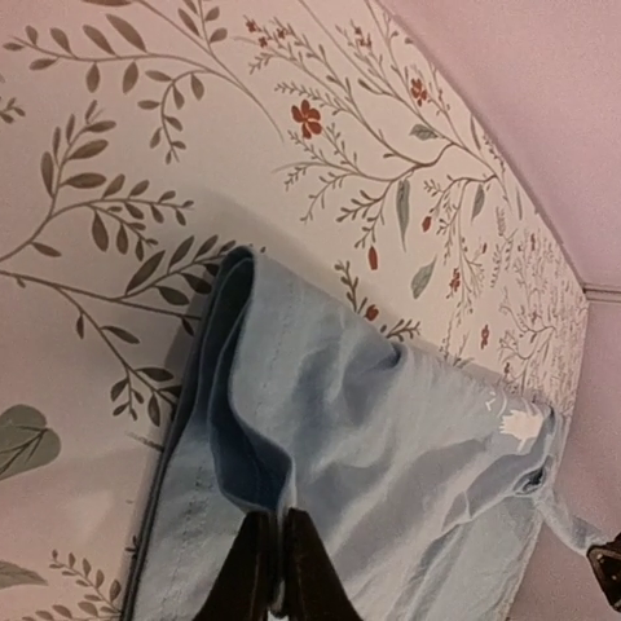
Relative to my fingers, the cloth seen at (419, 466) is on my right.
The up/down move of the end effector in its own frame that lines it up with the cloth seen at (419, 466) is 10 centimetres down.
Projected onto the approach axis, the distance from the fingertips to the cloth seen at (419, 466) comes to 11 centimetres.
